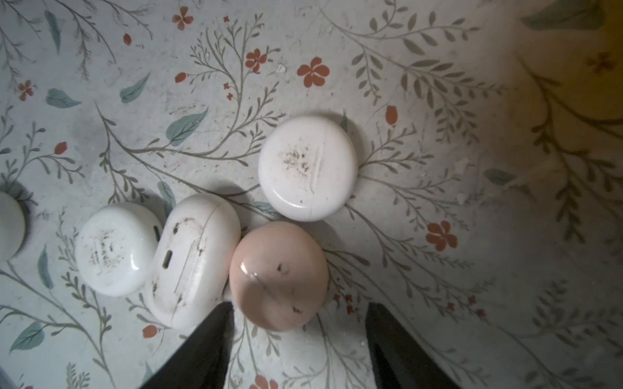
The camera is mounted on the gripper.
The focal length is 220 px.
Input: Depth estimate for the spot at <310, 135>, please. (Unit: millimetres)
Output: approx. 101 millimeters
Input: Which one is deeper in the image, the spot at <286, 253> or the spot at <108, 138>?
Output: the spot at <108, 138>
Input: What is the depth value of the spot at <195, 86> (millimetres)?
Output: approx. 137 millimeters
Input: Work out how far the spot at <534, 350> is from the camera's viewpoint. (Unit: millimetres)
Output: approx. 101 millimeters
Input: depth from camera for the spot at <500, 132>
(Unit: millimetres)
Output: approx. 107 millimeters
Input: Estimate the camera's range to the spot at <79, 228>. (Unit: millimetres)
Output: approx. 148 millimeters
